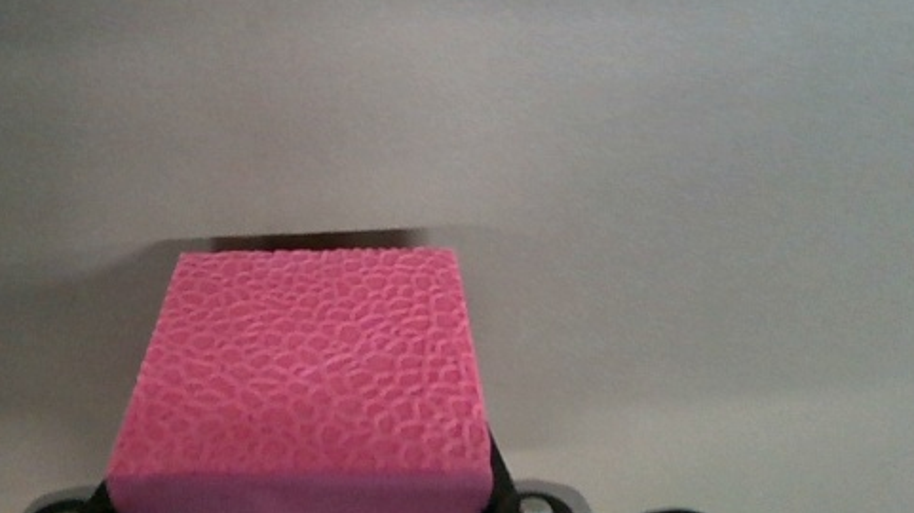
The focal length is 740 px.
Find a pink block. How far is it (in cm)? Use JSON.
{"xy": [299, 468], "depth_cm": 11.2}
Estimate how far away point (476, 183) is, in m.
0.17
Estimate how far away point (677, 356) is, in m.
0.20
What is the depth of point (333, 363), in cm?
13.1
